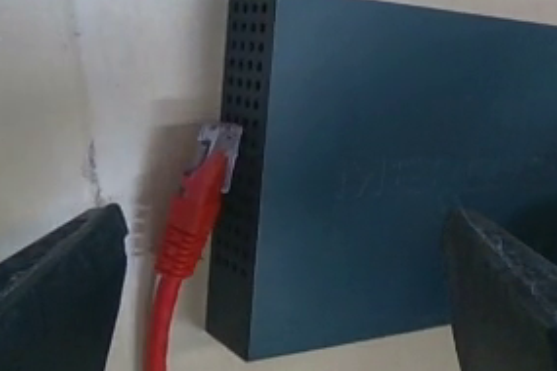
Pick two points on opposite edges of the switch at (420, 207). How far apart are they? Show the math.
True span ≈ 9.7 cm
Endpoints: (412, 330), (434, 10)
Apparent span = sqrt((434 - 412)^2 + (330 - 10)^2) = 321 px
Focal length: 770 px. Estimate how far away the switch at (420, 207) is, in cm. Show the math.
Distance = focal length * true span / apparent span = 770 * 9.7 / 321 = 23.3 cm
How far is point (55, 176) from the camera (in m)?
0.190
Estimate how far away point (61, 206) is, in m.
0.192
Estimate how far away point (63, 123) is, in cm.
18.9
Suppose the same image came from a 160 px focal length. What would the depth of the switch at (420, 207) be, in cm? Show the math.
Distance = focal length * true span / apparent span = 160 * 9.7 / 321 = 4.8 cm
